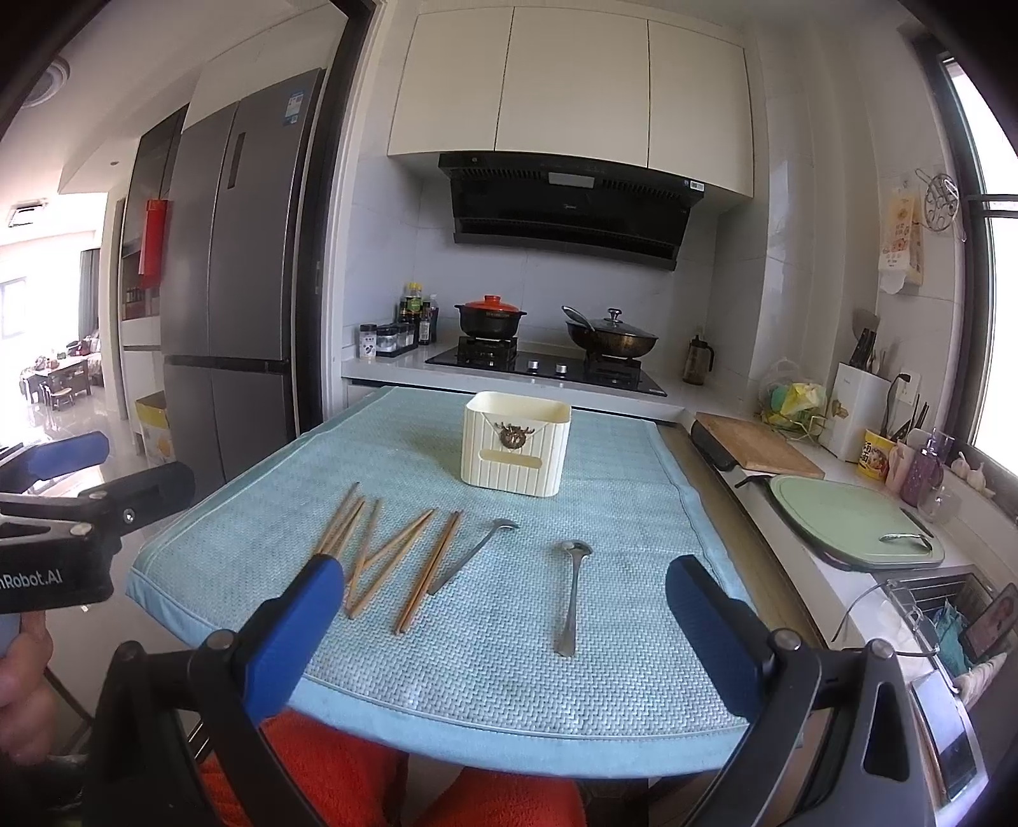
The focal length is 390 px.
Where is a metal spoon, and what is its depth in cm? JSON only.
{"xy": [578, 549], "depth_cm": 49.1}
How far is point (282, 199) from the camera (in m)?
0.915
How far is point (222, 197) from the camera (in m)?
0.933
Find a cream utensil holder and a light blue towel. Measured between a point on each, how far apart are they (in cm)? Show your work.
Cream utensil holder: at (514, 437), depth ~ 58.5 cm
Light blue towel: at (475, 688), depth ~ 28.5 cm
Offset in the image plane ~ 21.9 cm
Depth offset = 58.5 - 28.5 = 30.0 cm
Total distance = sqrt(offset in the image plane**2 + depth offset**2) = sqrt(21.9**2 + 30.0**2) = 37.1 cm
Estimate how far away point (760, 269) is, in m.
0.944
